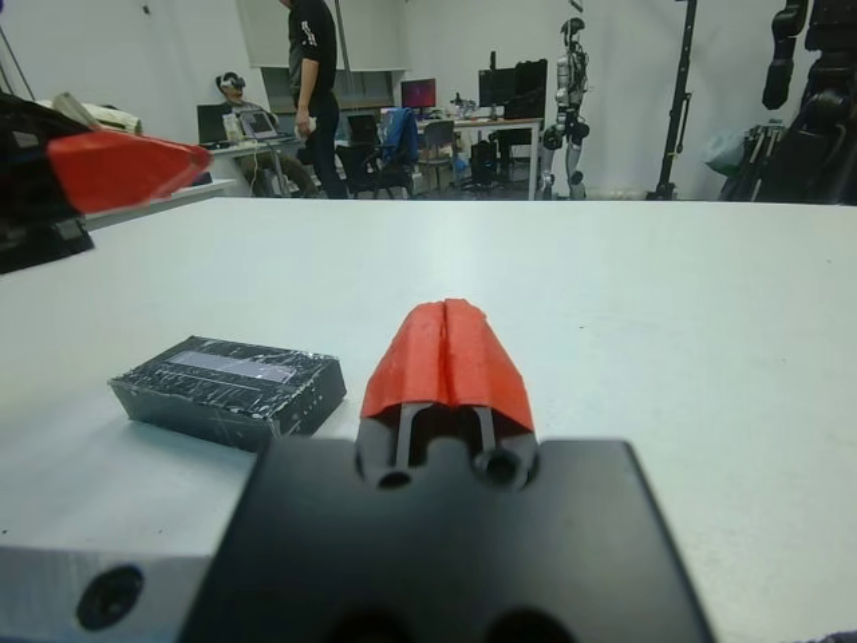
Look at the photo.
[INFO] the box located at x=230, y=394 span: 0.121 m
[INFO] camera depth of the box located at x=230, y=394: 0.201 m
